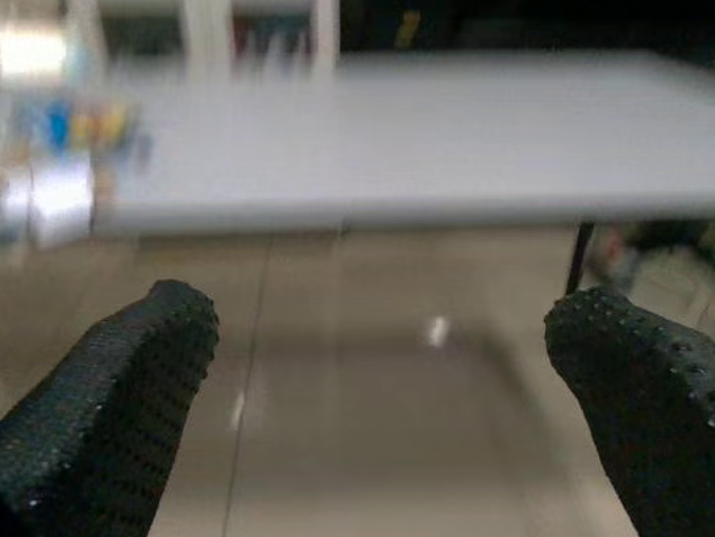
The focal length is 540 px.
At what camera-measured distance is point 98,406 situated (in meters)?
0.064

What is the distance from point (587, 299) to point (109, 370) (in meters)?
0.079

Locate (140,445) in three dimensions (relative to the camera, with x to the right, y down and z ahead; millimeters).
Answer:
(-29, 24, 72)

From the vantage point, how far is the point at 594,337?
91 millimetres

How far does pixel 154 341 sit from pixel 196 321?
0.054ft

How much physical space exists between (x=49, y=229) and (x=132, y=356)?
521mm

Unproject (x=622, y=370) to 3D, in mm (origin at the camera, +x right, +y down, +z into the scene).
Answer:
(41, 16, 85)

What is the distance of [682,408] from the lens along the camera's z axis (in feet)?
0.239

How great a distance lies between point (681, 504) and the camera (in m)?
0.073

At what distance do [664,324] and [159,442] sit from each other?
0.253ft

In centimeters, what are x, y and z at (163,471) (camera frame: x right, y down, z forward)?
(-2.9, 3.0, 8.0)

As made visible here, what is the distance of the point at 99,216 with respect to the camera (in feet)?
1.790

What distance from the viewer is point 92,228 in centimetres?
54.0

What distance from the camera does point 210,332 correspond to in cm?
10.2

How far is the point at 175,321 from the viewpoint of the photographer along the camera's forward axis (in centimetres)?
8.5

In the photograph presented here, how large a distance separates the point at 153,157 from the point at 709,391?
2.342 feet

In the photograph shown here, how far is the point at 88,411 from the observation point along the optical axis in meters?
0.062
